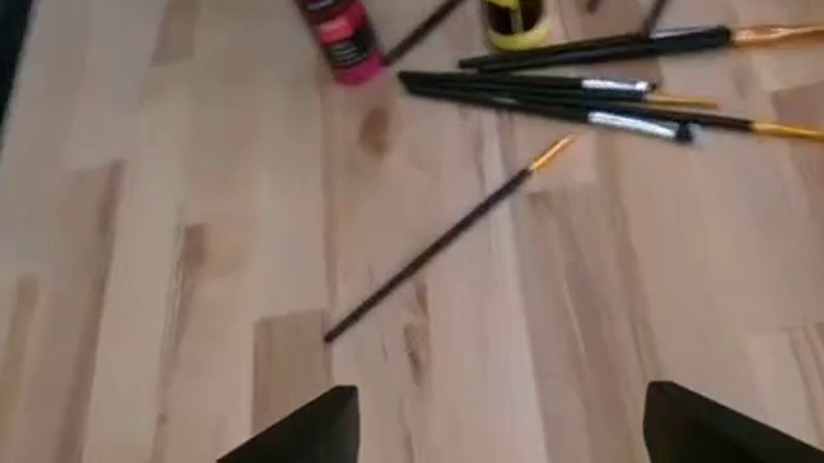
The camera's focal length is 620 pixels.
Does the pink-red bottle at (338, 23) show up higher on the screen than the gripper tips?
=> yes
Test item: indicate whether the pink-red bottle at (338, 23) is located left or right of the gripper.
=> left
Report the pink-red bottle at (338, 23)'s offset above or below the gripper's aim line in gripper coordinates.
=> up by 7.7 cm
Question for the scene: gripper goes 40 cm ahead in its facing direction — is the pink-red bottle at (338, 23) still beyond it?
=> no
